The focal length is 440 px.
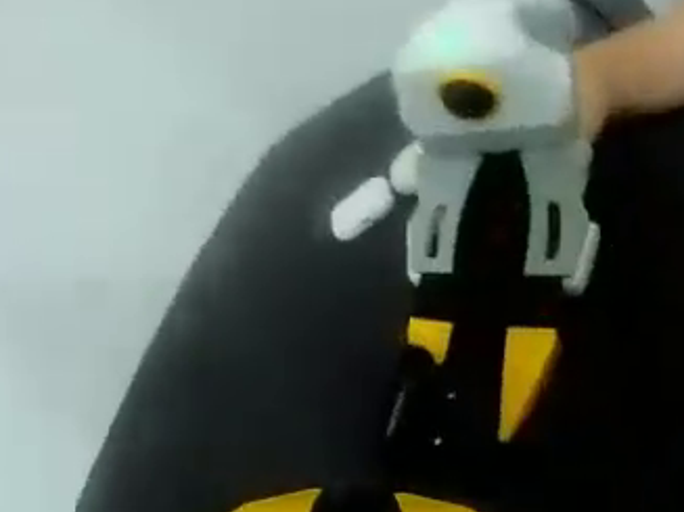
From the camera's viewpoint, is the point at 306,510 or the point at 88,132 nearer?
the point at 306,510

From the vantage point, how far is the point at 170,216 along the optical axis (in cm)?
70.2

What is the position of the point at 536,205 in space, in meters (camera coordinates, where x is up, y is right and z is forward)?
(0.023, 0.086, 0.184)

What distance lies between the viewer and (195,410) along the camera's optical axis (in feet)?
1.249

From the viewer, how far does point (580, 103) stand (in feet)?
0.610

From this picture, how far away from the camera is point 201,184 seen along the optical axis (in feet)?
2.465

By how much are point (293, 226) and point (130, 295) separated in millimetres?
325

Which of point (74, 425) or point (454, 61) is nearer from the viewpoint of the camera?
point (454, 61)

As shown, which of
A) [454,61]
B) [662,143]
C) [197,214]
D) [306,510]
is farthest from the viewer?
[197,214]

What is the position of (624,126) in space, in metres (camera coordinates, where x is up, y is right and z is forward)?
(0.085, 0.175, 0.229)

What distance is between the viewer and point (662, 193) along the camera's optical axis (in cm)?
18.5

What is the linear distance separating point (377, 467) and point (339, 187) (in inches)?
12.40

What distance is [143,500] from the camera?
34.8 cm

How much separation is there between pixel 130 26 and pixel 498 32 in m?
0.771

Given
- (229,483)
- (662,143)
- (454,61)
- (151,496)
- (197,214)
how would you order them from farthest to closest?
(197,214), (151,496), (229,483), (662,143), (454,61)

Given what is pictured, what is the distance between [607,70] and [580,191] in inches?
3.97

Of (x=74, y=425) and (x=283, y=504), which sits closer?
(x=283, y=504)

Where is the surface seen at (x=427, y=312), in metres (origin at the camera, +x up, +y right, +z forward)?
(-0.026, 0.039, 0.201)

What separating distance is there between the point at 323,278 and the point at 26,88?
593 mm

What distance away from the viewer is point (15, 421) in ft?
1.529

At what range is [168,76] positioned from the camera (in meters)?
0.724

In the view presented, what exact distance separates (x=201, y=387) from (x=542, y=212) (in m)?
0.345

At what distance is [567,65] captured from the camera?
16.7 cm
